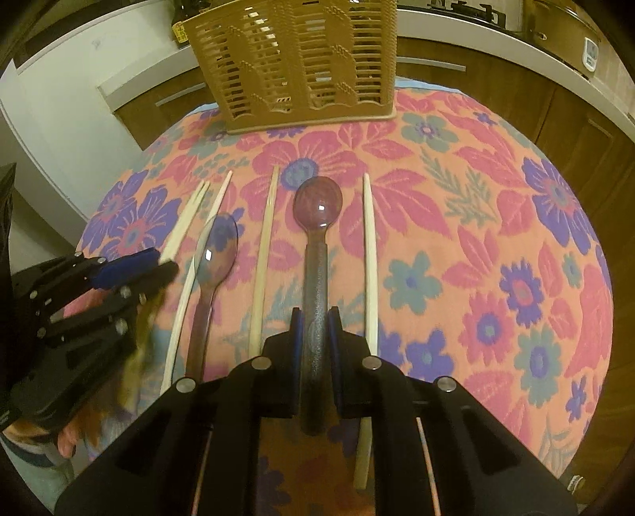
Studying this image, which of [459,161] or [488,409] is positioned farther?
[459,161]

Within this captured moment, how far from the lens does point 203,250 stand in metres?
0.162

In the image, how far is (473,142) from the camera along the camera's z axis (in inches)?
7.18

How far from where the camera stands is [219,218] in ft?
0.575

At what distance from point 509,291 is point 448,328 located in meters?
0.052

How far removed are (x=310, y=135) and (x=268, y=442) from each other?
24.0 cm

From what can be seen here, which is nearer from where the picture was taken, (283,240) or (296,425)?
(296,425)

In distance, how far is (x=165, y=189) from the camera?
209 millimetres

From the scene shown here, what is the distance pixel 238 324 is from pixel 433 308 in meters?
0.112

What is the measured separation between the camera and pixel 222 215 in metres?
0.176

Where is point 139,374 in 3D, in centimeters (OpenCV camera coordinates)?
(-12.6, 8.3, 12.4)

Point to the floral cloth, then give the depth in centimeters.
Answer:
[496,238], 13.5 centimeters

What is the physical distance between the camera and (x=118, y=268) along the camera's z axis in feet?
0.422

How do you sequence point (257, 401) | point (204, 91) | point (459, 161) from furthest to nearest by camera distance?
point (204, 91) → point (459, 161) → point (257, 401)

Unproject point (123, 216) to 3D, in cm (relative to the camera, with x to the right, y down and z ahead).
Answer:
(-21.4, -4.6, 20.5)

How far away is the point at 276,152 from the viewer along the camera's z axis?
20.4cm

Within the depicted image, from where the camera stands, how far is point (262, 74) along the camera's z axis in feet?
0.559

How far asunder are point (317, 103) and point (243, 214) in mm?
130

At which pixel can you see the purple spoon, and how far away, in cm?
(317,206), 15.5 cm
